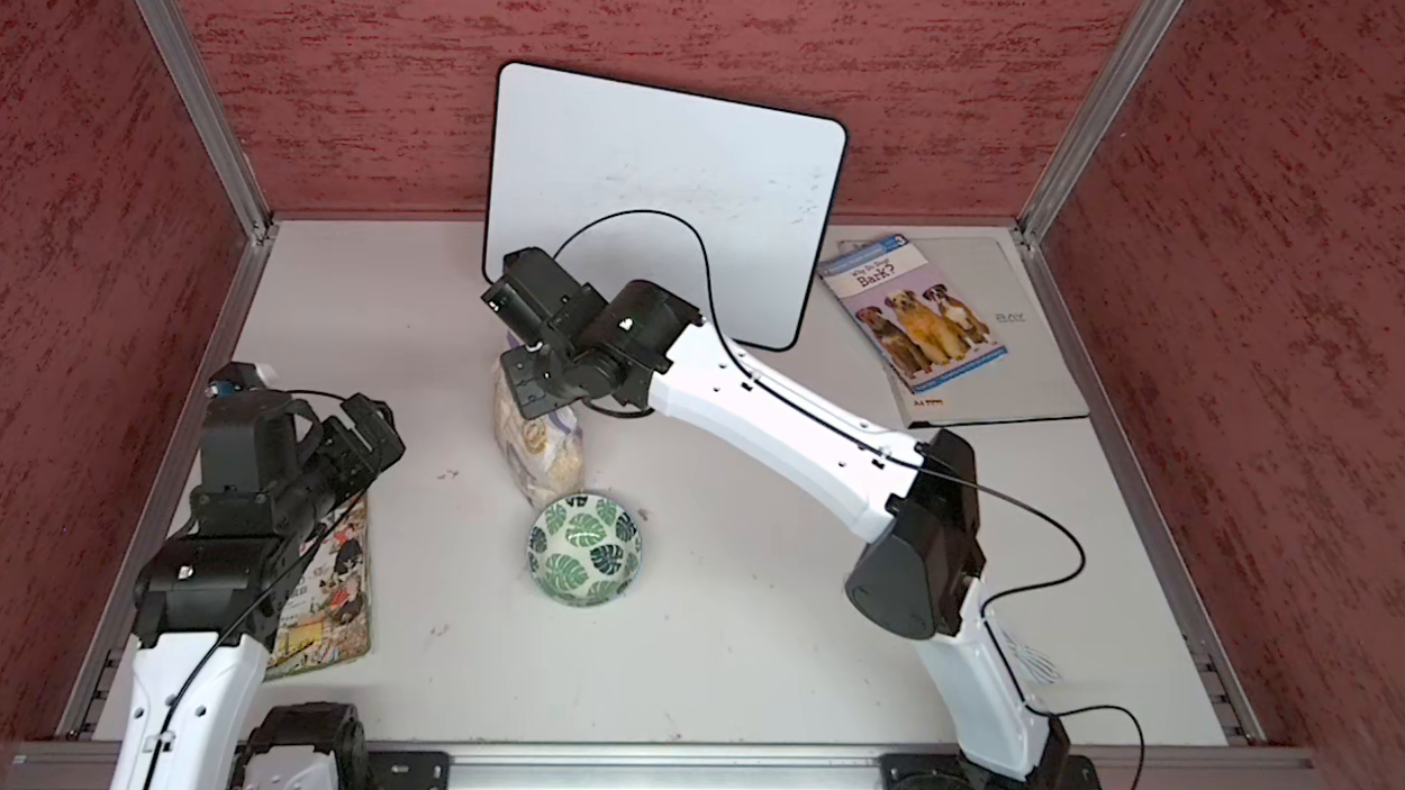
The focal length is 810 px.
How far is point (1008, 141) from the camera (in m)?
1.164
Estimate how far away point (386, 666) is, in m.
0.837
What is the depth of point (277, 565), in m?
0.519
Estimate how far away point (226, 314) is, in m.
1.183
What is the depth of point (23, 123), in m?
0.774
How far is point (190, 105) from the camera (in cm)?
108.1
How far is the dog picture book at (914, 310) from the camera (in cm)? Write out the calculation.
Physical size ≈ 21.4 cm
Edge pixels: (867, 248), (961, 373)
Apparent size = √((961 - 867)² + (373 - 248)²) = 156 px
Distance = focal length · physical size / apparent size = 810 · 21.4 / 156 = 111.1 cm
